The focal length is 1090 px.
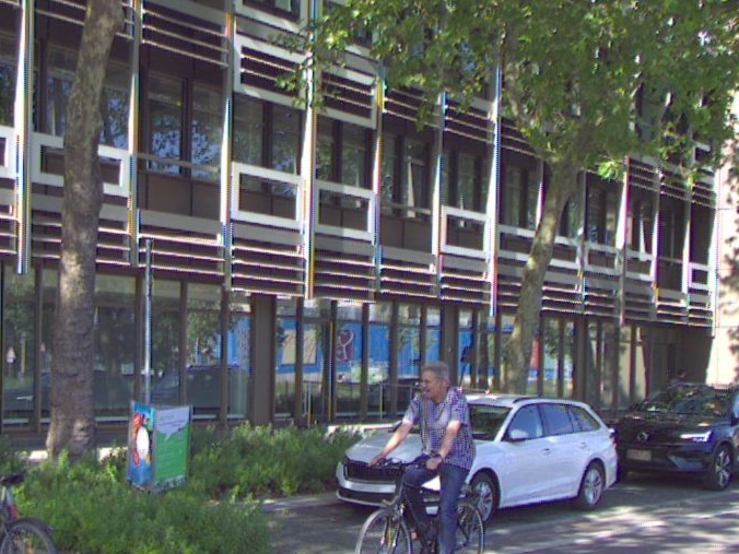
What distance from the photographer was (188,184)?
73.3 ft

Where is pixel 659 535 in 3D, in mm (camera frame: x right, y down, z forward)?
(3047, 2700, 12372)

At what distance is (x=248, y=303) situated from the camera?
79.8 feet

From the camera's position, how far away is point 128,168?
64.5 feet

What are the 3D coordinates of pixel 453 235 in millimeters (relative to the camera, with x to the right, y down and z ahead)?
(2079, -1014, 30097)

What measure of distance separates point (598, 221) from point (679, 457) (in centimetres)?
2323

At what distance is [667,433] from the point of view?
18.0 m

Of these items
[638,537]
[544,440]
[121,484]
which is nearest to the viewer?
[121,484]

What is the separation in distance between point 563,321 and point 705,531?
80.6 ft

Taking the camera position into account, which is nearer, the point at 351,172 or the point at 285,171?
the point at 285,171

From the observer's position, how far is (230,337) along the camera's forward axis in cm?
2325

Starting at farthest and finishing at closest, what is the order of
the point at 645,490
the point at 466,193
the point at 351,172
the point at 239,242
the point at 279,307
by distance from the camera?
the point at 466,193 → the point at 351,172 → the point at 279,307 → the point at 239,242 → the point at 645,490

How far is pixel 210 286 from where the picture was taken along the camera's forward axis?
2384 cm

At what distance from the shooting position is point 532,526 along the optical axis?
13024 millimetres

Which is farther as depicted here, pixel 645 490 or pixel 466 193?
pixel 466 193

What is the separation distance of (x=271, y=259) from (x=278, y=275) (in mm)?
359

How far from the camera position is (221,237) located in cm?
2165

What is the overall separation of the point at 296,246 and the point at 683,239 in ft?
73.1

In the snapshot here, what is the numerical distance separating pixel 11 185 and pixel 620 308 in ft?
70.8

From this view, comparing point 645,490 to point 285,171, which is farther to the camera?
point 285,171

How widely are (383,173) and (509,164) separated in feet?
25.3

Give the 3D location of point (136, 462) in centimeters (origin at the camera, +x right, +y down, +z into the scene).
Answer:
(-250, 192, 1146)

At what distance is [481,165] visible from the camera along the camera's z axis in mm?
31591
